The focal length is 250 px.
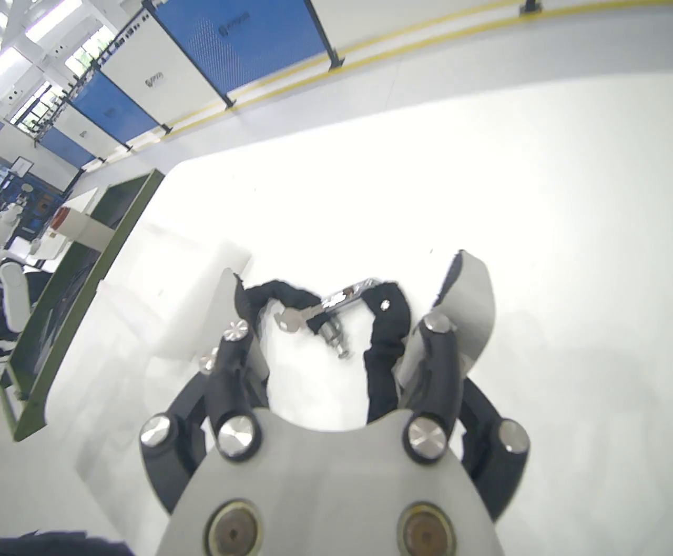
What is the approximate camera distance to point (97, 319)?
46.4 centimetres

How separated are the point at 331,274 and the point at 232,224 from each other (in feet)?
0.69

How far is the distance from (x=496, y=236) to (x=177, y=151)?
398.3 cm

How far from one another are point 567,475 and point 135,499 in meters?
0.41

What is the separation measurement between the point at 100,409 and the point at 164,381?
150mm

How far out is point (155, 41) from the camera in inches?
98.61

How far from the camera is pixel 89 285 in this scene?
58.5cm

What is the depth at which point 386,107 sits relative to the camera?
1.73m

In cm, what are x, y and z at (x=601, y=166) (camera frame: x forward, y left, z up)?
(20.4, -23.4, 9.0)

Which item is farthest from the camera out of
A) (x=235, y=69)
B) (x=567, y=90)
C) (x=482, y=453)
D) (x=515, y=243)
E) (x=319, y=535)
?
(x=235, y=69)

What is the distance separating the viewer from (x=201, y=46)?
2472 mm

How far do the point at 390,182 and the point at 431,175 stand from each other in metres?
0.04

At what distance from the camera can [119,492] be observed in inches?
10.63

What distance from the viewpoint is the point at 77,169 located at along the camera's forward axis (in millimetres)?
4632

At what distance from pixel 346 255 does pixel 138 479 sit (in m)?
0.35

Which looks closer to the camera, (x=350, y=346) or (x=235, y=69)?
(x=350, y=346)

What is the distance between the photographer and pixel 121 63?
2.78 meters

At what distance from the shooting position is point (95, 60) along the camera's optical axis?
2.78 metres

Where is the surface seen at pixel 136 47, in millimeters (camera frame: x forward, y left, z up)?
(2578, 2233, 2494)

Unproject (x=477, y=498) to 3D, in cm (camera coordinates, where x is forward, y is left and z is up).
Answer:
(4.6, -2.8, -4.5)

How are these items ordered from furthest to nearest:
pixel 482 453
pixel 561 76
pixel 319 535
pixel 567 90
pixel 561 76 → pixel 567 90 → pixel 482 453 → pixel 319 535

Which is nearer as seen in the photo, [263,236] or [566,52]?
[263,236]

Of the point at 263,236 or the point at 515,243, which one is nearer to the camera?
the point at 515,243
